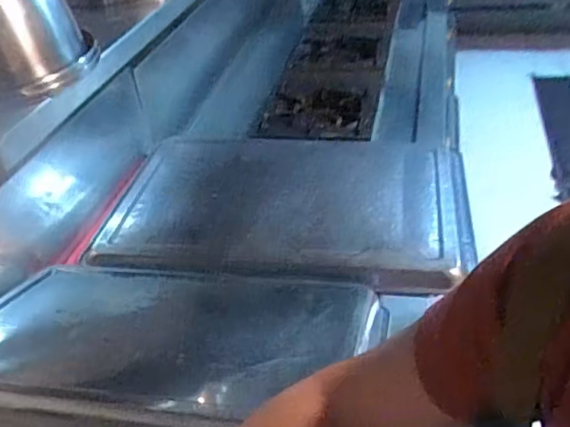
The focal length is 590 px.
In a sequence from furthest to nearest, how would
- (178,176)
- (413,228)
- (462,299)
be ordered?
1. (178,176)
2. (413,228)
3. (462,299)

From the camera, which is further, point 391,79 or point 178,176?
point 391,79

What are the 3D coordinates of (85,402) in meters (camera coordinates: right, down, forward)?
(-0.220, 0.209, 0.655)

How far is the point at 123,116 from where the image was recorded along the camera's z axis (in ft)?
4.570

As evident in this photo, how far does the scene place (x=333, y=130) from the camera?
4.722 ft

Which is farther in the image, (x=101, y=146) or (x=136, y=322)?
(x=101, y=146)

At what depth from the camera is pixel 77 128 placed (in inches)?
50.19

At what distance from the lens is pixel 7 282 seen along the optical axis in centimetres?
102.6

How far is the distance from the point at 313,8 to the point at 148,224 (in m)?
1.336

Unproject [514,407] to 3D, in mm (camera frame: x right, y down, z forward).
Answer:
(143, 121, 371)

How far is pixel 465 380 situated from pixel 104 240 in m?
0.850

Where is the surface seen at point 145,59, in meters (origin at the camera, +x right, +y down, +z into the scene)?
(-0.306, -0.337, 1.300)

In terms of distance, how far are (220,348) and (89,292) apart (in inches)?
8.98

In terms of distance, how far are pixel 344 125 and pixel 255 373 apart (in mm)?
784

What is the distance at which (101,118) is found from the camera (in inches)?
52.31

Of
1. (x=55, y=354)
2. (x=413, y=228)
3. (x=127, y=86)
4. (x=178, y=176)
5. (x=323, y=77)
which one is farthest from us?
(x=323, y=77)

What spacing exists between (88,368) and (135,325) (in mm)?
84

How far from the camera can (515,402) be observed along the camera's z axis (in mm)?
368

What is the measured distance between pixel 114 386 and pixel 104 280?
0.186 metres

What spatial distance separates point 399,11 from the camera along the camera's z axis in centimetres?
200.2

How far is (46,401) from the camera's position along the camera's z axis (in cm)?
66.1

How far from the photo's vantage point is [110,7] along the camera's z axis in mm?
1042

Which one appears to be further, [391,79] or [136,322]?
[391,79]
